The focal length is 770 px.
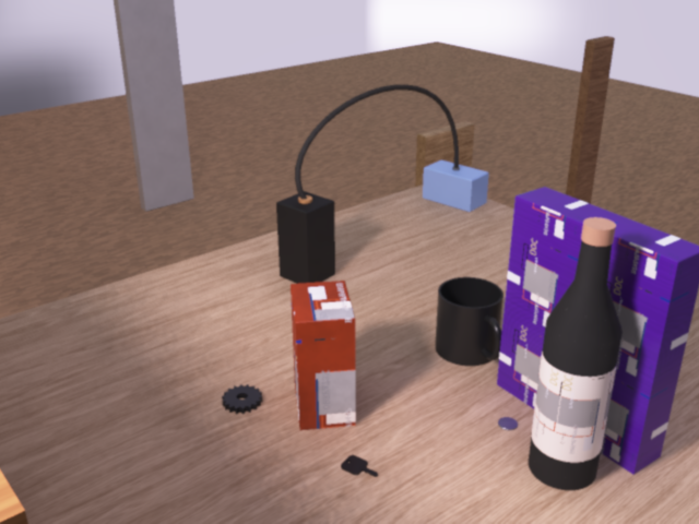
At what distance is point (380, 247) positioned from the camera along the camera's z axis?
138.9 cm

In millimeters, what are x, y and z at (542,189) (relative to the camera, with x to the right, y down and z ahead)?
(228, -86, 911)

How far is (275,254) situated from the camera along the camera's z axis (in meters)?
1.363

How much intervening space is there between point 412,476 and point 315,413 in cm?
14.0

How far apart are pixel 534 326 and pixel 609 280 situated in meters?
0.138

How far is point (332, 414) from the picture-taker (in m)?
0.928

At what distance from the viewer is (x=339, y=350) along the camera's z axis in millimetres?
889

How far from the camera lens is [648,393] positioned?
812mm

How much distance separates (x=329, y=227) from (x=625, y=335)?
0.552 m

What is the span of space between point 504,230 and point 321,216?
407 mm

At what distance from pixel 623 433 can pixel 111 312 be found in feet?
2.468

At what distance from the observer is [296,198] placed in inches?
48.82

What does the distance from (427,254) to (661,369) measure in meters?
0.601

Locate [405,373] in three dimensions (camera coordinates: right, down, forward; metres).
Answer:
(0.075, 0.150, 1.038)

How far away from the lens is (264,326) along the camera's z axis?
3.763 feet

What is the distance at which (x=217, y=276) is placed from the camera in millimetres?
1290

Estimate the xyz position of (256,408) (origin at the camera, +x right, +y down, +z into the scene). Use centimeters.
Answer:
(-11.7, 18.3, 96.9)

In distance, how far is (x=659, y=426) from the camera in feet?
2.796
